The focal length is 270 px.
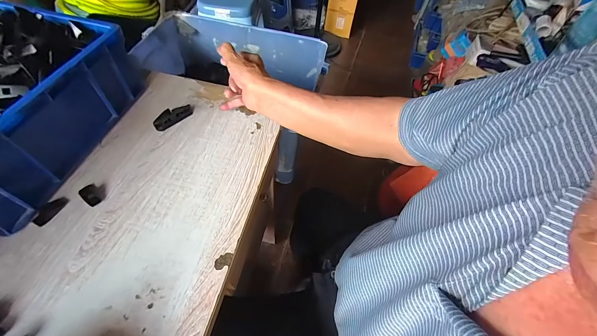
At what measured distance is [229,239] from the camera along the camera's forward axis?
1.256 feet

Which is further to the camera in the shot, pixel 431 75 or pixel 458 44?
pixel 431 75

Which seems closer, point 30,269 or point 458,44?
point 30,269

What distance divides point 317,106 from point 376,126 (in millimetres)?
91

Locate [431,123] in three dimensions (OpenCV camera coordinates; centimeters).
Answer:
(15.5, -5.2, 31.1)

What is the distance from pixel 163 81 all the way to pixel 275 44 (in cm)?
39.4

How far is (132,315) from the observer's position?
0.322 m

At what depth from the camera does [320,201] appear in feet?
2.783

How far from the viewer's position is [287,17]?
2.011 m

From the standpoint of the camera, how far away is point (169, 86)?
1.789 ft

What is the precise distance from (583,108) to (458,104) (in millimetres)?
111

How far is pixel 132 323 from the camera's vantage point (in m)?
0.317

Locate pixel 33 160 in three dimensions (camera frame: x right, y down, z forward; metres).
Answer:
(-0.359, -0.010, 0.361)

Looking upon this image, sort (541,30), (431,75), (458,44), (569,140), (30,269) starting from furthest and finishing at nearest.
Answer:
(431,75) → (458,44) → (541,30) → (30,269) → (569,140)

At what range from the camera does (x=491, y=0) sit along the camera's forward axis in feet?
3.661

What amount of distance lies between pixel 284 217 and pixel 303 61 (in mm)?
648

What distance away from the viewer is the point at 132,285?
34.1 cm

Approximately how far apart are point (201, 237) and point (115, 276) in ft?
0.368

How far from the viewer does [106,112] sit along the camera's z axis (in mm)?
468

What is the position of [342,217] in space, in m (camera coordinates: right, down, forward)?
(0.137, 0.154, 0.835)

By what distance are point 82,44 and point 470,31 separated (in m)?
1.206

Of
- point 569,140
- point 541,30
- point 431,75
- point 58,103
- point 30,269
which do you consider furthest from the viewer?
point 431,75
